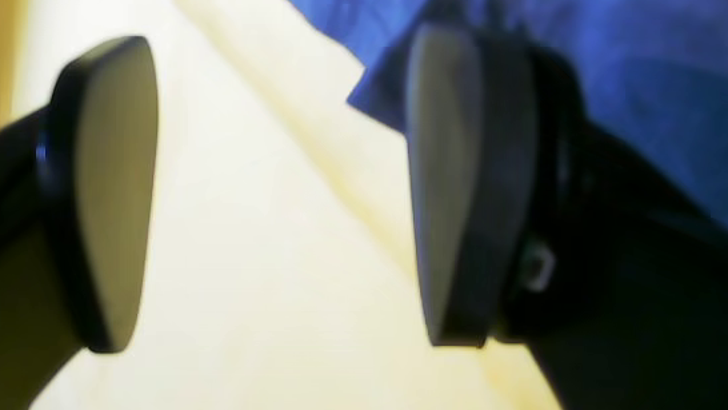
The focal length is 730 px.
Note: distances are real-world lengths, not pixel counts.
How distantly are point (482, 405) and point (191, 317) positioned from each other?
14.9 centimetres

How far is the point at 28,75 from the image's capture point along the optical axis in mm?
430

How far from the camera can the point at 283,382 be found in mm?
249

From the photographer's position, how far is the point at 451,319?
0.087 meters

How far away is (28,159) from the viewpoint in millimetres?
81

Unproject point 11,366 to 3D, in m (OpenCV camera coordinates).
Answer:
(-0.040, 0.018, 0.081)

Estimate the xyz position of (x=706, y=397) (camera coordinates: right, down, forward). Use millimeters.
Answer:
(29, 16, 69)

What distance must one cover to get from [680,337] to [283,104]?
16.9cm

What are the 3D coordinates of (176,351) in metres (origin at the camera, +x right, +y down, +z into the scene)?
(-0.080, 0.061, 0.312)

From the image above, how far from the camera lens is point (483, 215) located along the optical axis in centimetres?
7.8

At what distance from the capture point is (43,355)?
0.087 meters

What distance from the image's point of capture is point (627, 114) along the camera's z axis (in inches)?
5.45

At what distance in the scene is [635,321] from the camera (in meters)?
0.076

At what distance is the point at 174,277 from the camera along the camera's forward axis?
0.984 feet

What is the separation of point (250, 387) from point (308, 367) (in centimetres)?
4.1

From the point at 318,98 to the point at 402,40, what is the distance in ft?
0.136

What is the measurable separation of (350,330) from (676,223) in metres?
0.152
